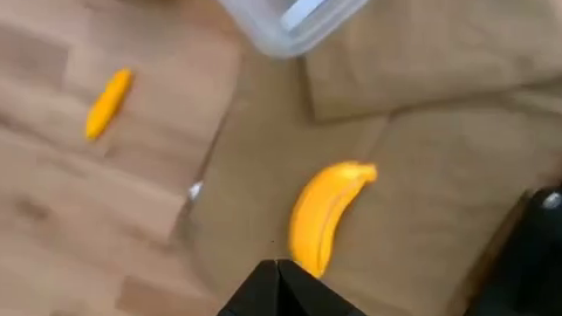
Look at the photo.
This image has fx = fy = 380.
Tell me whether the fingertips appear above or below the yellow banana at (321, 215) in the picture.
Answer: below
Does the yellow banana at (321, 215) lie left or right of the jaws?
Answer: right
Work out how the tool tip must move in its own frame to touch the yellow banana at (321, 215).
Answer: right 1.9 inches / down 2.0 inches / forward 7.0 inches
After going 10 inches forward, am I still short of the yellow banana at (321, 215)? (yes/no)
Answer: no
